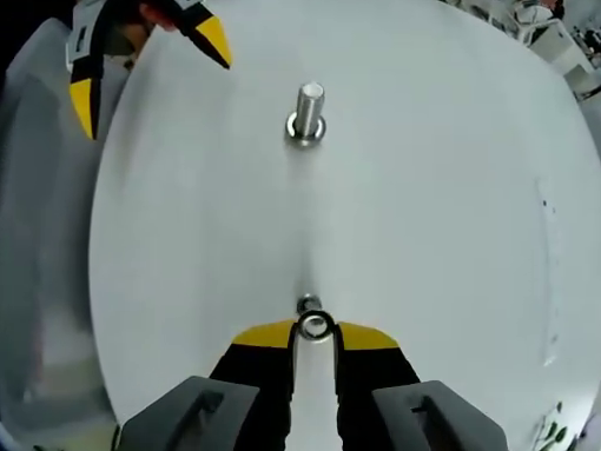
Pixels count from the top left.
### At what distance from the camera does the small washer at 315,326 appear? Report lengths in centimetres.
About 12.8cm

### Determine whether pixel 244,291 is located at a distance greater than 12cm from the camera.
Yes

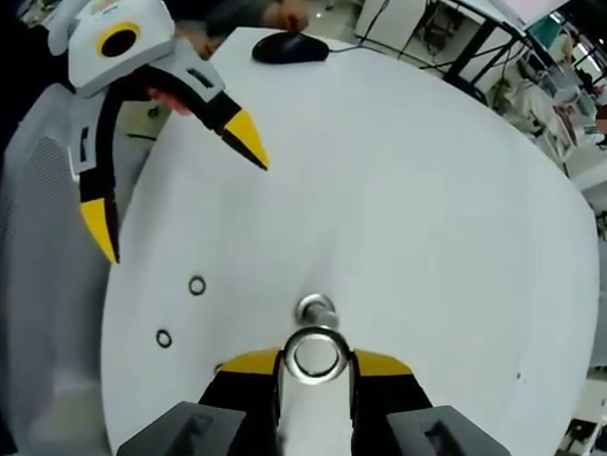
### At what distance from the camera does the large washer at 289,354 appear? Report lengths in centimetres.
About 11.8cm

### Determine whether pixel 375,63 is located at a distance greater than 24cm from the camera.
Yes

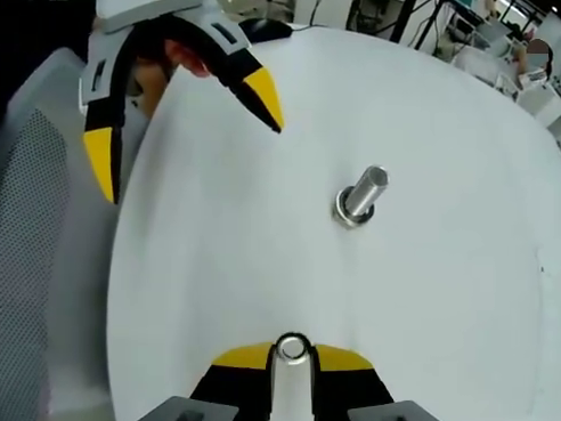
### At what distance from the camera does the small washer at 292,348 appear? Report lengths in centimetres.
About 12.0cm

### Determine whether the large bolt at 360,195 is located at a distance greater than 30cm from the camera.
No

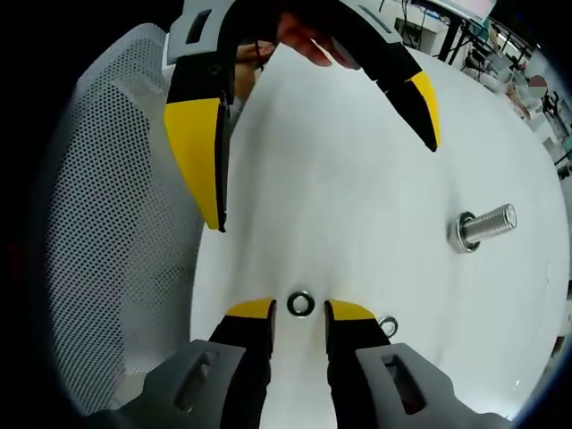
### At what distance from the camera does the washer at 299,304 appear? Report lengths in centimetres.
About 12.5cm

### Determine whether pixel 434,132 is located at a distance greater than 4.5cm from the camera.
Yes

